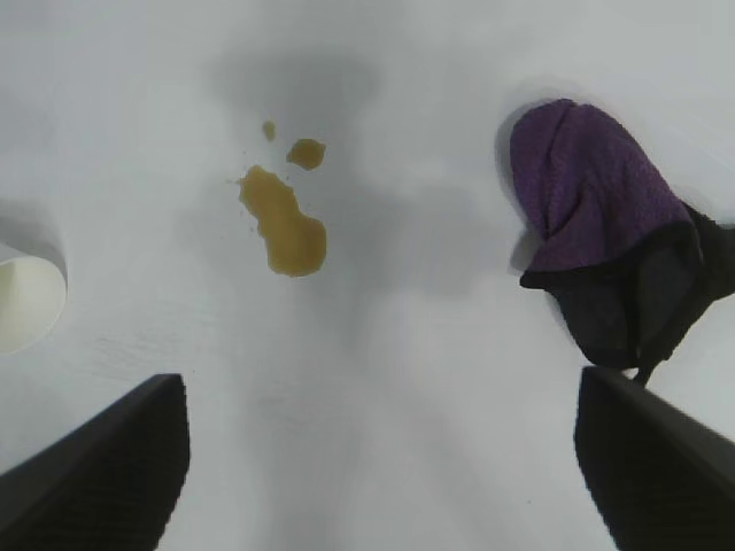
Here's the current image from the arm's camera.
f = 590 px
**Question:** How far apart, point to point, are pixel column 456, row 181 and pixel column 262, row 371 in inches?
**Answer:** 6.2

**Question:** Pixel column 101, row 74 to pixel column 559, row 498, how far in inches?
**Answer:** 15.1

**Question:** What's the distance to pixel column 101, row 74 from the camera position in inches?
**Answer:** 15.8

**Question:** Camera-to-pixel column 456, row 181 range in inches?
**Answer:** 12.3

**Question:** How much distance separates the camera from pixel column 424, row 40 in inches?
**Answer:** 12.7

**Question:** Give me the range from the camera to pixel column 559, row 498. Use inches.
**Answer:** 11.5

